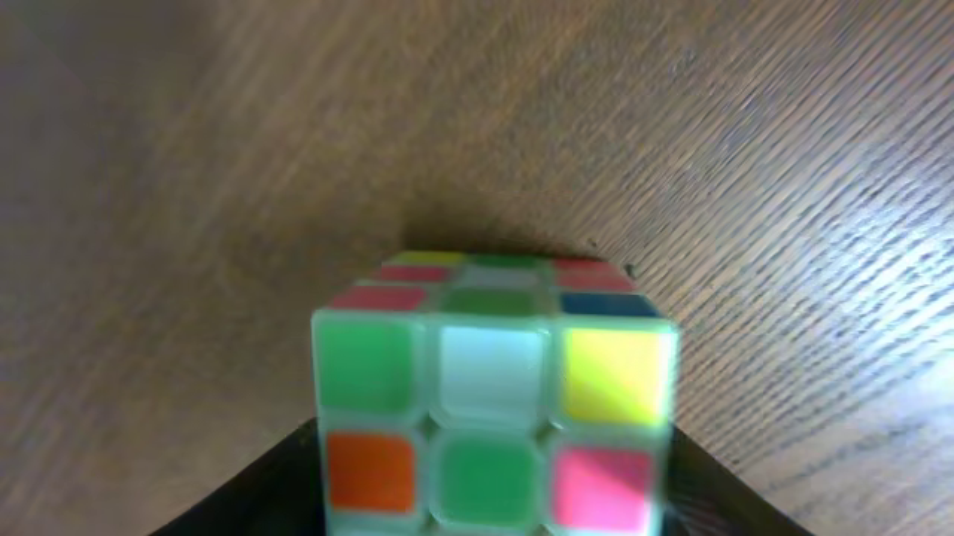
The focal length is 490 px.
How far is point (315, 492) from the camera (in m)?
0.083
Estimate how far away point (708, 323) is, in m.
0.125
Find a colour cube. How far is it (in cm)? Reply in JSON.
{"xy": [495, 358], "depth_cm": 7.4}
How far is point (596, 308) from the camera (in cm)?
8.0
